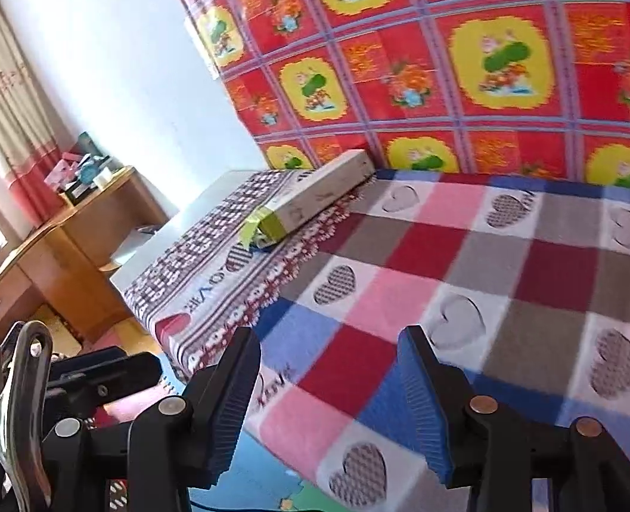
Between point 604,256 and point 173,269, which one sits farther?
point 173,269

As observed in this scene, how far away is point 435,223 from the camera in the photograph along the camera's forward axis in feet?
1.324

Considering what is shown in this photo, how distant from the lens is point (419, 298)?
33.6cm

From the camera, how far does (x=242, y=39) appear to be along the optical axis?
516 millimetres

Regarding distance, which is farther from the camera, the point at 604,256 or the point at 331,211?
the point at 331,211

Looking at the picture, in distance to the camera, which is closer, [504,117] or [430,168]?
[504,117]

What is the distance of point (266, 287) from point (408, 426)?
259 mm

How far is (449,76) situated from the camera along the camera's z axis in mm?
369

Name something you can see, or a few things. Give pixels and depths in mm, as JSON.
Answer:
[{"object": "carton", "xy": [313, 204], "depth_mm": 519}]

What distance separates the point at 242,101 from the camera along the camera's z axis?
0.636 m

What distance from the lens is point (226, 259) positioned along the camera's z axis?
0.550 metres

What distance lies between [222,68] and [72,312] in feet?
6.428

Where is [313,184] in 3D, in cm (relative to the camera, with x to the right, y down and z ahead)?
(-0.3, -10.1, 51.2)

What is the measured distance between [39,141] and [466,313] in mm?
2609

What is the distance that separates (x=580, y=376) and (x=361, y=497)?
0.181 metres

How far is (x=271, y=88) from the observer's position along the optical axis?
56.6 cm

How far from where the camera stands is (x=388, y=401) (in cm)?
27.0

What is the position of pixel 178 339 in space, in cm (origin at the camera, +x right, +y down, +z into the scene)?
(-17.9, 11.1, 45.0)
